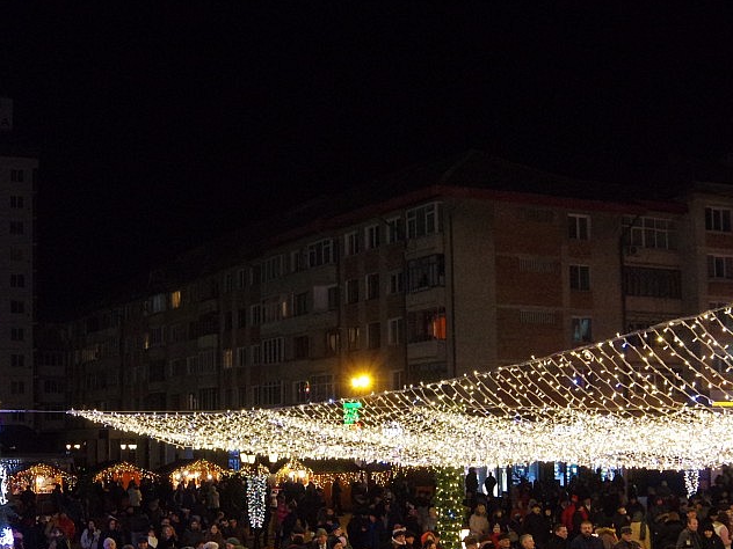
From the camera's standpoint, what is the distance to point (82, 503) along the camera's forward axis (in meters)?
30.8

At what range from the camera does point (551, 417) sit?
25.2 metres

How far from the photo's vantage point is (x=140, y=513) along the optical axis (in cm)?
2552

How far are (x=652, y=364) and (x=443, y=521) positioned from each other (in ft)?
49.1

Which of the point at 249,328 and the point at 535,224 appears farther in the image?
the point at 249,328

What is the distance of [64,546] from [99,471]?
1069 inches

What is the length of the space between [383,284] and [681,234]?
42.8 ft

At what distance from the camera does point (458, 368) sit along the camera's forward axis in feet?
138

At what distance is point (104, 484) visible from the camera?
3464 centimetres

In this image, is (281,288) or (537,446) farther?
(281,288)

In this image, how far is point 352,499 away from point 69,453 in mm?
40776

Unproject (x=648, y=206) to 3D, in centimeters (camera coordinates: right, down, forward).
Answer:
(1152, -273, 4730)

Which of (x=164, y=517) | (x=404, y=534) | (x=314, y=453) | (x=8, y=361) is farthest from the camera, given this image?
(x=8, y=361)

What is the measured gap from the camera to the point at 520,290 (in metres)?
44.0

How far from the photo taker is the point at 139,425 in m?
27.5

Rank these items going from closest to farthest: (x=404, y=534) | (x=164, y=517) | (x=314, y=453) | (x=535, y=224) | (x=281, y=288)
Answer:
1. (x=404, y=534)
2. (x=164, y=517)
3. (x=314, y=453)
4. (x=535, y=224)
5. (x=281, y=288)

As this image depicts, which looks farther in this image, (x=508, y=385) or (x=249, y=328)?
(x=249, y=328)

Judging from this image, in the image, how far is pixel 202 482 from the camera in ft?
126

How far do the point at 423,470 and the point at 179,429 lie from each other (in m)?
14.3

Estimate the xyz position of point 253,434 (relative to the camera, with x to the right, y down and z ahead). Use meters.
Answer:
(-3.08, 4.37, 29.92)

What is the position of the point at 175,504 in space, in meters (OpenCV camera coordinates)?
(-4.92, 5.95, 28.13)

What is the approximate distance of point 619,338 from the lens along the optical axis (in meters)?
16.1

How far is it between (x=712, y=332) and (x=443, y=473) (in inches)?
884
